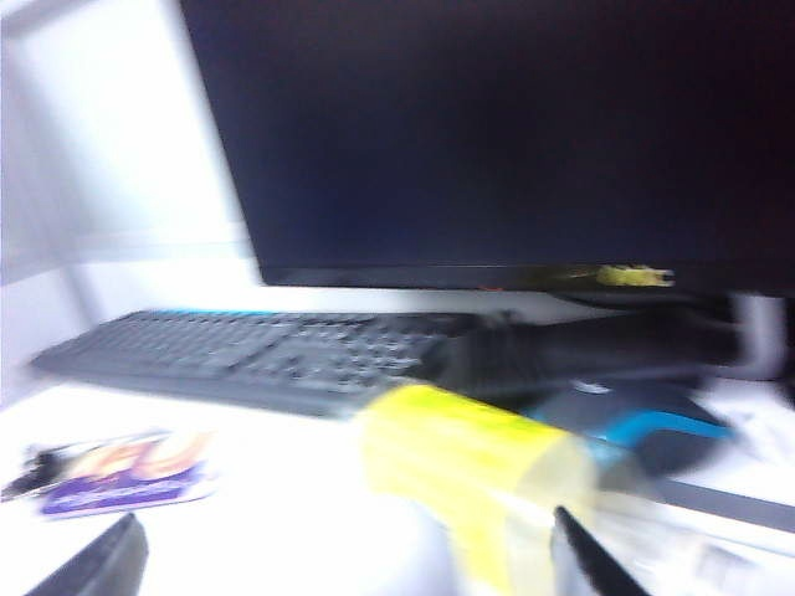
Q: What lateral offset separates the mouse near (652, 419) from the gripper's fingertips, in m?
A: 0.115 m to the right.
Q: How far is the yellow label near (442, 450) laterally from where the fingertips are, in m?
A: 0.022 m to the right.
Q: After going 0.06 m forward, am I still short of the mouse near (652, 419)? Yes or no?
A: Yes.
Q: My fingers vs the black keyboard near (302, 363): how far apart, left to right, in m?
A: 0.070 m to the left.
Q: Would moving the gripper 0.07 m in its pointing direction leave it still before the yellow label near (442, 450)? Yes or no?
A: Yes.
